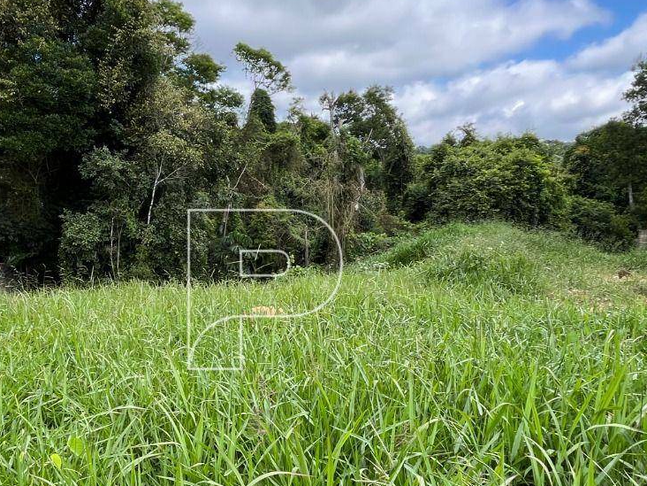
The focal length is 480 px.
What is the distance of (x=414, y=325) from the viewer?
3.05 meters

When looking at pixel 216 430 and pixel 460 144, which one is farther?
pixel 460 144

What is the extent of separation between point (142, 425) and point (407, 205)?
785 inches

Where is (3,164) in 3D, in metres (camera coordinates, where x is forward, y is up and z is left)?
(10.09, 1.89, 7.65)

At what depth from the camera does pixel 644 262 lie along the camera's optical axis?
11307 mm

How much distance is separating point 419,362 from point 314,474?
97 cm

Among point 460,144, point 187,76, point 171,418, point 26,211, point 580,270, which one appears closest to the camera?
point 171,418

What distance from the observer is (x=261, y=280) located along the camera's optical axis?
630 cm

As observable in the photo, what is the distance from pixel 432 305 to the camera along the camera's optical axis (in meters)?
3.70

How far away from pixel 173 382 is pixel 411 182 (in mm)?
20073

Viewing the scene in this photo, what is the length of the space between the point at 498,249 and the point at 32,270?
37.8 ft

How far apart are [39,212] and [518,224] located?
15358mm

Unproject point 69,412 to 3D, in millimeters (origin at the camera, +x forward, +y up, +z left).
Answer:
(1679, -666, 996)

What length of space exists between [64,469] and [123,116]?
36.0 ft

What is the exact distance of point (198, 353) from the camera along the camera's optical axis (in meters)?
2.34

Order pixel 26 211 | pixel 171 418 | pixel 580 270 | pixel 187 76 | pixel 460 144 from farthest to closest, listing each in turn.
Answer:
pixel 460 144, pixel 187 76, pixel 26 211, pixel 580 270, pixel 171 418

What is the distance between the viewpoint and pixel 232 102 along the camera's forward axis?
16469 mm

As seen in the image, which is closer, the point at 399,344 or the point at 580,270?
the point at 399,344

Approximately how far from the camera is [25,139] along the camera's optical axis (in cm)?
925

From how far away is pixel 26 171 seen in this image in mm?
10458

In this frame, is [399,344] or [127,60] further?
[127,60]

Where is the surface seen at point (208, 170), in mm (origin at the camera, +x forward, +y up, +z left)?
(11630, 1813, 2989)

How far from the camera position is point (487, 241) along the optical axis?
10.7 metres
